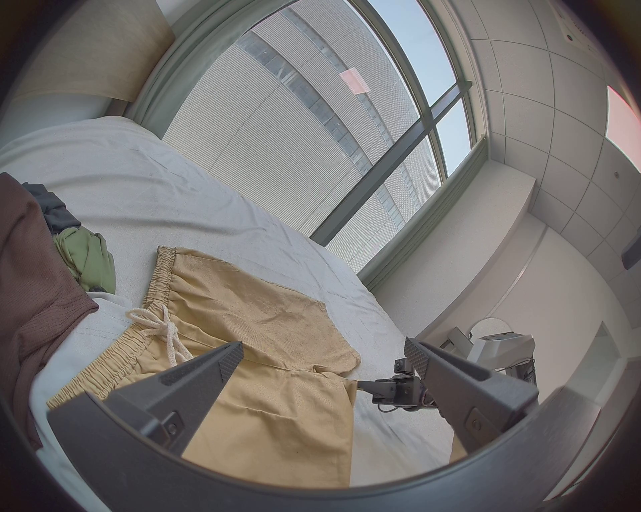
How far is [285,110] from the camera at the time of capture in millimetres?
870

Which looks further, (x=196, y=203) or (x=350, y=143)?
(x=350, y=143)

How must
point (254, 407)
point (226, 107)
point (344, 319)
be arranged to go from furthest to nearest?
point (226, 107) > point (344, 319) > point (254, 407)

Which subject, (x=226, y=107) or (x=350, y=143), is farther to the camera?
(x=350, y=143)

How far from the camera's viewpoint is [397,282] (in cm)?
208.1

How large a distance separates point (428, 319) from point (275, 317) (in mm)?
2055

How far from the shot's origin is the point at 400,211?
1.78 meters

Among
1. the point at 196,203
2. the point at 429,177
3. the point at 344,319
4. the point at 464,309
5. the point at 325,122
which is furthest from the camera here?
the point at 464,309

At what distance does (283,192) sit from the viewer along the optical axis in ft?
3.91

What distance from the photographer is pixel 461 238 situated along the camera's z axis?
1.80m

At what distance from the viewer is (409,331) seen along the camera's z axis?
71.97 inches

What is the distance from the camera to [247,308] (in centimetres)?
31.3

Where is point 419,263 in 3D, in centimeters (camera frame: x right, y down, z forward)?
(125.7, 9.1, 200.5)

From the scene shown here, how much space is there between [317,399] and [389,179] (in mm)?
1690

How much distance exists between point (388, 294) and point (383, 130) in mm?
1812

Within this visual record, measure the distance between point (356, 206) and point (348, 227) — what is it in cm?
21.8

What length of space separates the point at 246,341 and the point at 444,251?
2.34 metres

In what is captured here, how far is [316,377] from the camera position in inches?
9.94

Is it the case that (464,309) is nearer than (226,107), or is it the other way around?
(226,107)

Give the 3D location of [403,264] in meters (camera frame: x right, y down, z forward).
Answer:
(1.082, 0.115, 2.109)

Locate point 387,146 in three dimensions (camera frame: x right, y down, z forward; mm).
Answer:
(602, -979, 1342)

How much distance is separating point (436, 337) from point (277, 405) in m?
2.81

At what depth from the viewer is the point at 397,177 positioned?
1.51m
